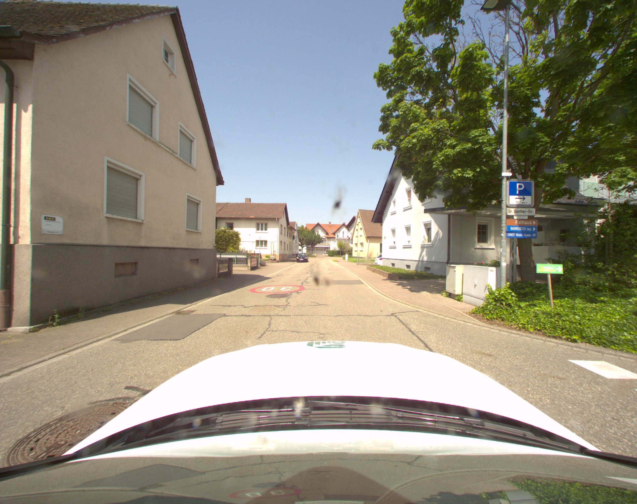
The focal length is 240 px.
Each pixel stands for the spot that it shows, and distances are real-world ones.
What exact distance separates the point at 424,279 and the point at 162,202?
12179 mm

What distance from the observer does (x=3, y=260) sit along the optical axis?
15.1 ft

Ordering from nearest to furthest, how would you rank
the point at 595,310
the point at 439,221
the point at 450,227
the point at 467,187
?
the point at 595,310 → the point at 467,187 → the point at 450,227 → the point at 439,221

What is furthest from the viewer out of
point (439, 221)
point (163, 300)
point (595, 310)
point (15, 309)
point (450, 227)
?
point (439, 221)

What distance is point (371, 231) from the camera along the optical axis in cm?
4190

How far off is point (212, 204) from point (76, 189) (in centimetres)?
714

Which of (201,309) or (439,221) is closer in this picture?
(201,309)

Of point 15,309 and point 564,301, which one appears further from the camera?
point 564,301

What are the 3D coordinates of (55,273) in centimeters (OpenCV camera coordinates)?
(-557, 46, 497)

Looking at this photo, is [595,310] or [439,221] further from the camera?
[439,221]

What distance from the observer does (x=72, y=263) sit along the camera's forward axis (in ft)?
17.3

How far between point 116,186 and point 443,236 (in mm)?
14356

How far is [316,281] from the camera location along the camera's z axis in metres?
12.7

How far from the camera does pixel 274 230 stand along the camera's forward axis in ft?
113

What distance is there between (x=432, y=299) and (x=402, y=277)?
4995 millimetres

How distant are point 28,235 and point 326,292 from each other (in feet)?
25.3

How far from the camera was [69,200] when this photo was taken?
528 cm

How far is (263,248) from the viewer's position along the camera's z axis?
34362mm

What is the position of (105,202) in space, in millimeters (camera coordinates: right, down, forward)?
(-5637, -1232, 6173)

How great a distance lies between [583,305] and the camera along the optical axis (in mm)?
5723

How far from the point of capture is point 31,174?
4626 mm

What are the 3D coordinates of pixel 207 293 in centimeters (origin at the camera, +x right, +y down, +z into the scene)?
(-444, 163, 915)

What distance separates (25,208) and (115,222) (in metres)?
1.84
